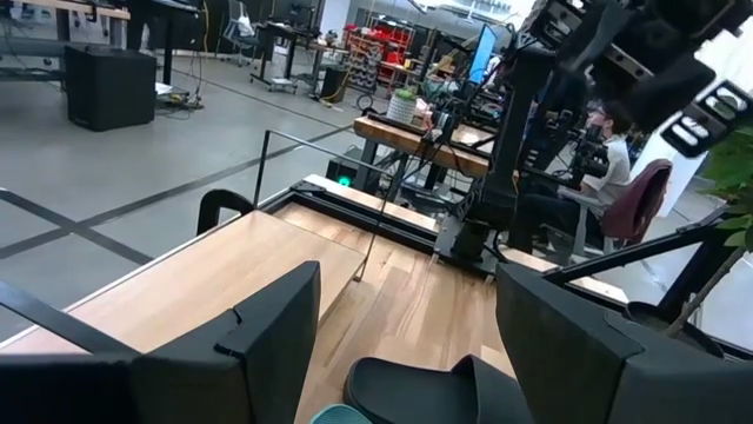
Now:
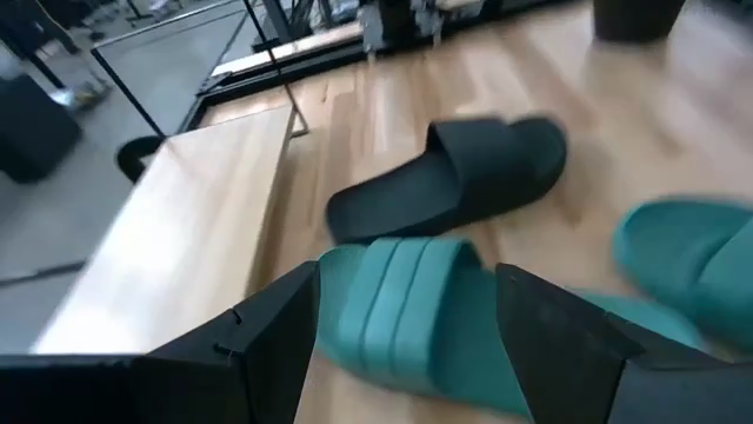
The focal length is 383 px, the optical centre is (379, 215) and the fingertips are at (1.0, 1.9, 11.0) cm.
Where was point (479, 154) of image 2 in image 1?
[500, 410]
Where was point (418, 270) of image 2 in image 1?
out of view
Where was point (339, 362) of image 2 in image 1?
out of view
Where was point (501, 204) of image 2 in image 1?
out of view
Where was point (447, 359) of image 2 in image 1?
out of view
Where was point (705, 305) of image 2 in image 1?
out of view
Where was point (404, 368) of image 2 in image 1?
out of view
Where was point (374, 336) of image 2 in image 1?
out of view
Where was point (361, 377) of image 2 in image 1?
out of view
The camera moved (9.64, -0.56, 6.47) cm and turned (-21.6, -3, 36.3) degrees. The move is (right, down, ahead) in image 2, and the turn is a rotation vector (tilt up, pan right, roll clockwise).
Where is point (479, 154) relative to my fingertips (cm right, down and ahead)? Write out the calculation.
Same point in image 1: (500, 410)
Lens distortion: small
Corrected for the turn = (500, 410) rotated by (21.6, 3, -36.3) degrees = (557, 156)
Disparity in x = 557 - 479 = 78 px
Pixels from centre = 557 - 379 = 178 px
Depth = (focal length * move right - pixels from centre * move ahead) / disparity = (383 * 9.64 - 178 * 6.47) / 78 = (3692.12 - 1151.66) / 78 = 2540.46 / 78 = 32.6 cm
Right of the camera = (x - centre x) * depth / focal length = (479 - 379) * 32.6 / 383 = 8.5 cm
Down from the camera = (y - centre y) * depth / focal length = (154 - 215) * 32.6 / 383 = -5.2 cm
Offset = (right, down, depth) - fingertips = (8.5, -5.2, 32.6) - (1.0, 1.9, 11.0) = (7.5, -7.1, 21.6) cm
Between the fingers? no
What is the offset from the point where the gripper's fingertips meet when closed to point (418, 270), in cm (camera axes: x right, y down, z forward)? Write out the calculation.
Same point in image 1: out of view, so can't triangulate
Depth ≈ 25.8 cm
Right of the camera = (x - centre x) * depth / focal length = (418 - 379) * 25.8 / 383 = 2.6 cm
Down from the camera = (y - centre y) * depth / focal length = (270 - 215) * 25.8 / 383 = 3.7 cm
Offset = (right, down, depth) - fingertips = (2.6, 3.7, 25.8) - (1.0, 1.9, 11.0) = (1.6, 1.8, 14.8) cm
Between the fingers? no
